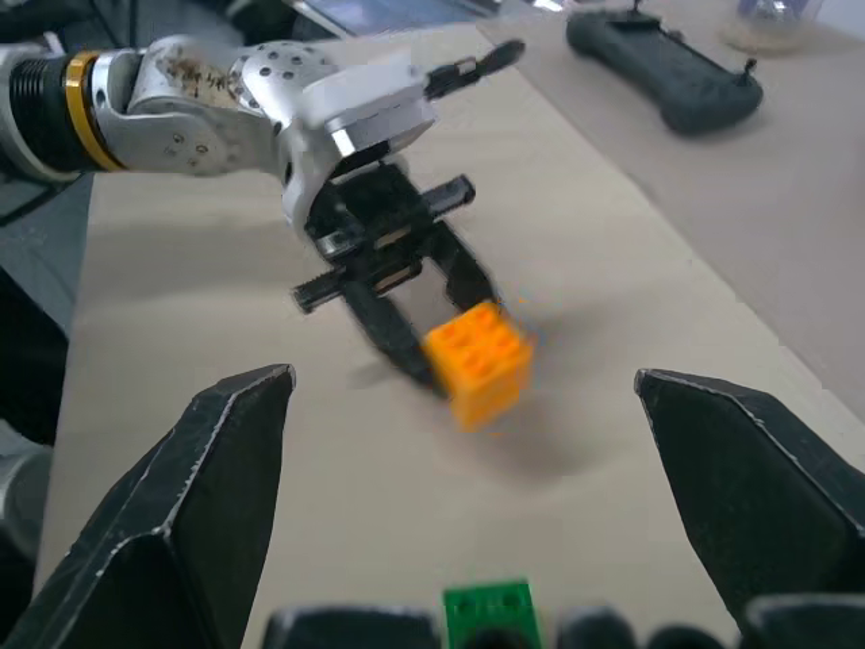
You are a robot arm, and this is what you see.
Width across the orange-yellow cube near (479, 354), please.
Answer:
About 38 millimeters
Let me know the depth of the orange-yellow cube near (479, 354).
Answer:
About 218 millimeters
